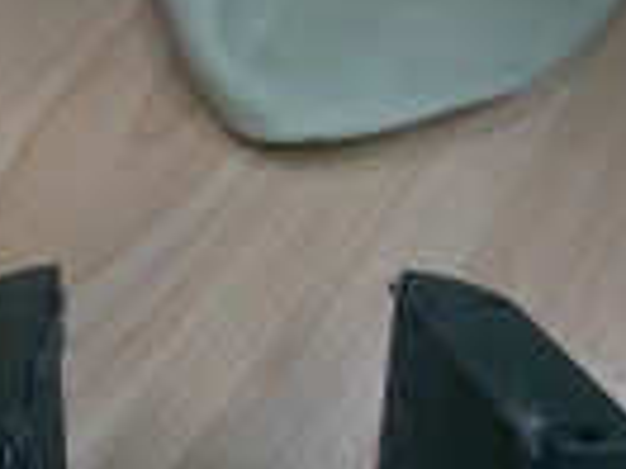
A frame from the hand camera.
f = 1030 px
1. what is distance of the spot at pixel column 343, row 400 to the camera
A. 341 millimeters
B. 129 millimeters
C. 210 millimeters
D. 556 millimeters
B
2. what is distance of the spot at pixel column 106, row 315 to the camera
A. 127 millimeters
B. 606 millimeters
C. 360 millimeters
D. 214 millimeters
A
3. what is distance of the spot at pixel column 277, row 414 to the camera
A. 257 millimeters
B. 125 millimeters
B
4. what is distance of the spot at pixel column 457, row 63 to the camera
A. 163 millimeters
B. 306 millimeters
A
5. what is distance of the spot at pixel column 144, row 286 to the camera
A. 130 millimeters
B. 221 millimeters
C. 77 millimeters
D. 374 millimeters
A
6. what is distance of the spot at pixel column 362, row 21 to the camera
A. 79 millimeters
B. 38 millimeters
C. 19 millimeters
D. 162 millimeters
D
